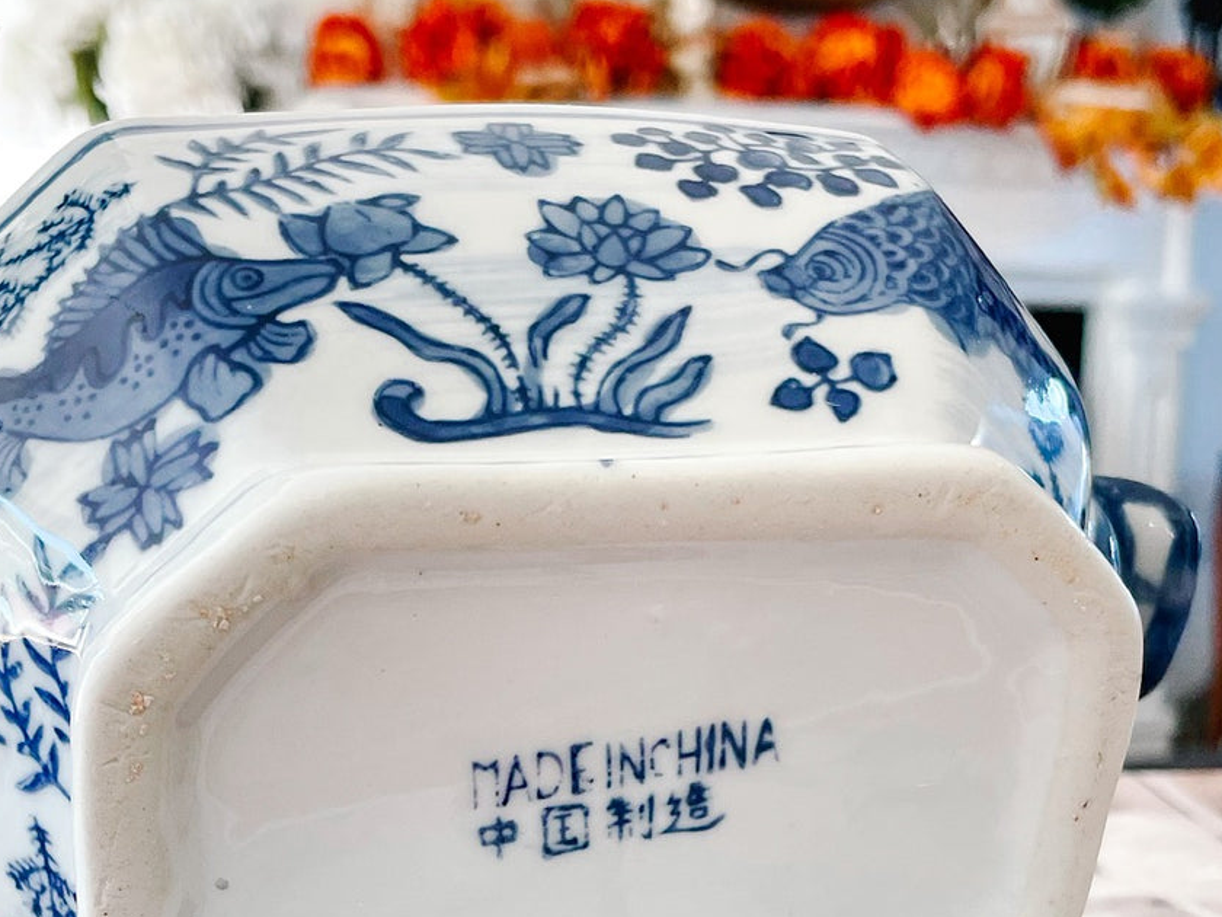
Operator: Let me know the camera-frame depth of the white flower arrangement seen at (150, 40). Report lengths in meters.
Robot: 2.412 m
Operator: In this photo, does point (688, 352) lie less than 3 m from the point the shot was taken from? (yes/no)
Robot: yes
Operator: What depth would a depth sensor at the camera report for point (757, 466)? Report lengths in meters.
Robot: 1.045 m
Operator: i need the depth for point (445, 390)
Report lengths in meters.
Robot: 1.049 m
